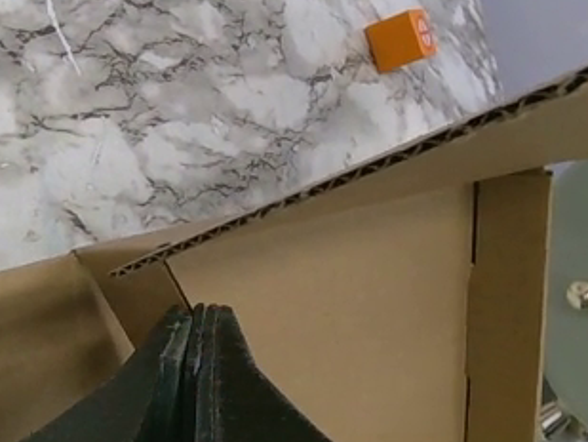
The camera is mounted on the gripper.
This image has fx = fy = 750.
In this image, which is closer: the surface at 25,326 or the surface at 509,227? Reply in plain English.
The surface at 25,326 is nearer the lens.
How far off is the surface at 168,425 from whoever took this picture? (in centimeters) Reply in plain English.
Somewhere near 8.7 centimeters.
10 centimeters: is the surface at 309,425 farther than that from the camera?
no
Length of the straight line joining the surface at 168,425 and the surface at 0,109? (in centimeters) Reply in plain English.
That's roughly 13.7 centimeters.
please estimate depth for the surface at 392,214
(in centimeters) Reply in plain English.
It's roughly 25.0 centimeters from the lens.
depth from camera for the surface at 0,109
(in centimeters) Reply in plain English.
Approximately 19.6 centimeters.
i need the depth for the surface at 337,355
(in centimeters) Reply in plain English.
I'd say 23.5 centimeters.
